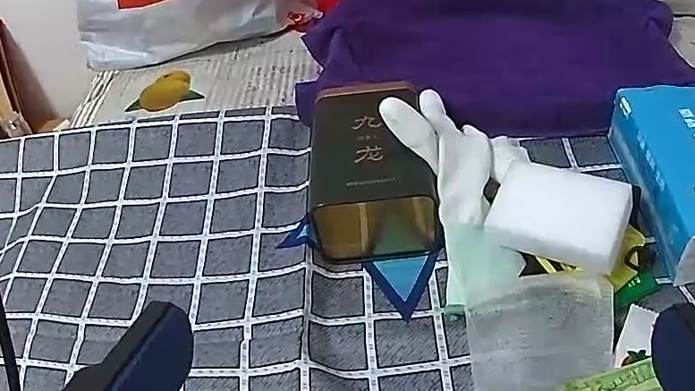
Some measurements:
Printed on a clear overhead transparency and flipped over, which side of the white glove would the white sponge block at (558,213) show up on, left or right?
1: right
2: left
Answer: 2
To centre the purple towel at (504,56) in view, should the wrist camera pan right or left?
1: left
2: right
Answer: 2
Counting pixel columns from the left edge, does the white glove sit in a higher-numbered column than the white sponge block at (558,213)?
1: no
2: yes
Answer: 1
